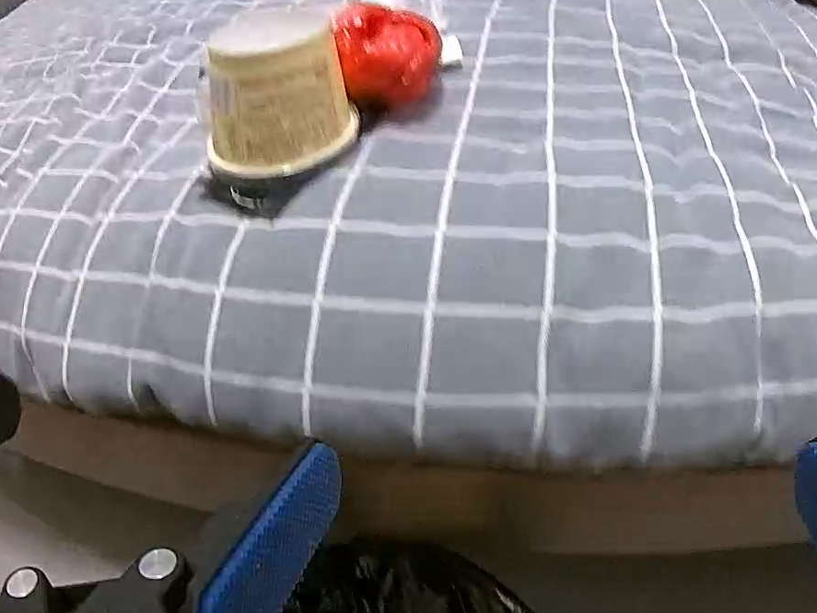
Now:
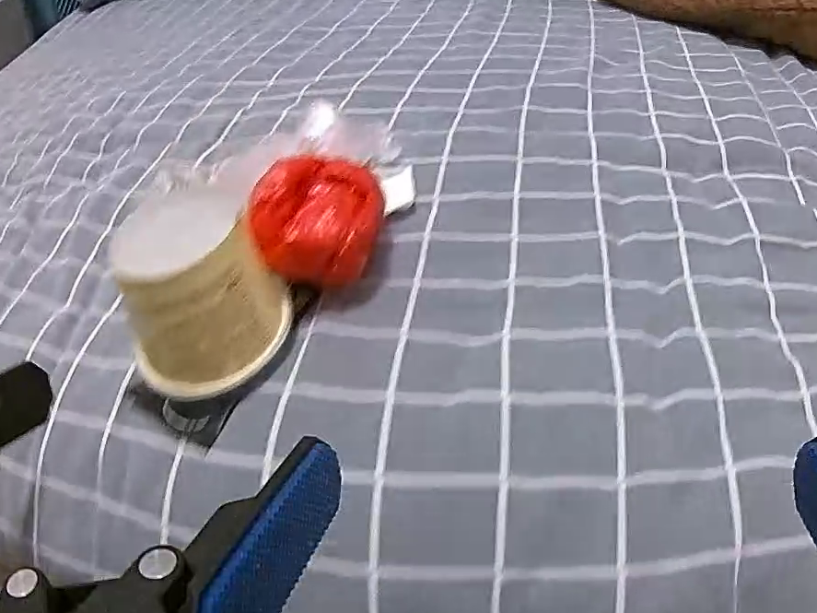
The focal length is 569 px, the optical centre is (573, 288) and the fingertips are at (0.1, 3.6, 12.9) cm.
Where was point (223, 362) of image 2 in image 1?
[300, 143]
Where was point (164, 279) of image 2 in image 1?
[256, 56]
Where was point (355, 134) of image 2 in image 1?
[413, 3]
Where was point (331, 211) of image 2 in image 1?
[400, 40]
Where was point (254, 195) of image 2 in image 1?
[337, 21]
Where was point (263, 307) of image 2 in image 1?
[339, 105]
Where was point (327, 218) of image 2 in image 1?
[398, 43]
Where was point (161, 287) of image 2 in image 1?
[252, 63]
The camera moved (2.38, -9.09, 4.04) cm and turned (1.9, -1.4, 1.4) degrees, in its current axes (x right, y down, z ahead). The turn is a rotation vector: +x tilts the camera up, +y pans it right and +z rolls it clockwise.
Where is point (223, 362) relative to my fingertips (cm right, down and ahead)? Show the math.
In image 1: (300, 143)
Lens distortion: too large to triangulate
Estimated depth ≈ 21.1 cm
Right of the camera ≈ -15.2 cm
Down from the camera ≈ 3.2 cm
From the fingertips = (right, down, depth) - fingertips = (-15.2, 3.2, 21.1) - (0.1, 3.6, 12.9) = (-15.3, -0.4, 8.2) cm
Is that point where the fingertips would close? no
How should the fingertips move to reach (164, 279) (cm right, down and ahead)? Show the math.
In image 1: (256, 56)
Lens distortion: too large to triangulate
Estimated depth ≈ 17.8 cm
Right of the camera ≈ -15.8 cm
Down from the camera ≈ -0.3 cm
From the fingertips = (right, down, depth) - fingertips = (-15.8, -0.3, 17.8) - (0.1, 3.6, 12.9) = (-15.9, -3.9, 4.9) cm
Is that point where the fingertips would close? no
